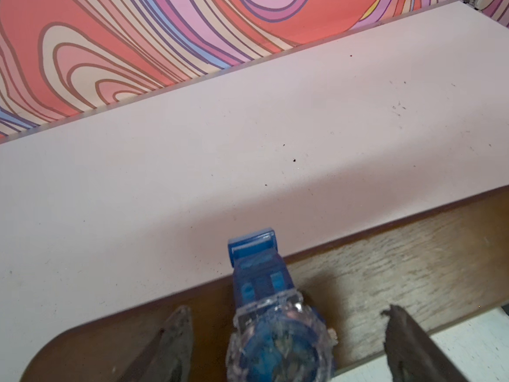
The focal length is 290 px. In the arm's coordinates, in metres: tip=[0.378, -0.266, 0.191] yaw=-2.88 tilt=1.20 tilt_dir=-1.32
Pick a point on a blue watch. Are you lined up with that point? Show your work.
Blue watch: at (280, 364)
Where the gripper would land, going straight down: (286, 328)
Error right in the image ~ -0.002 m
Error up in the image ~ -0.008 m
Image right, in the arm's axes = (cos(yaw), sin(yaw)) = (cos(-2.88), sin(-2.88)) = (-0.966, -0.259)
Image up, in the arm's axes = (-sin(yaw), cos(yaw)) = (0.259, -0.966)
Move = error right * image right + error up * image up = -0.002 * (-0.966, -0.259) + (-0.008) * (0.259, -0.966) = (0.000, 0.008) m
Goal = tip + move = (0.378, -0.266) + (0.000, 0.008) = (0.378, -0.258) m
Distance to move = sqrt(0.000**2 + 0.008**2) = 0.008 m
Lined up (within 0.02 m)? 0.008 < 0.02, so yes
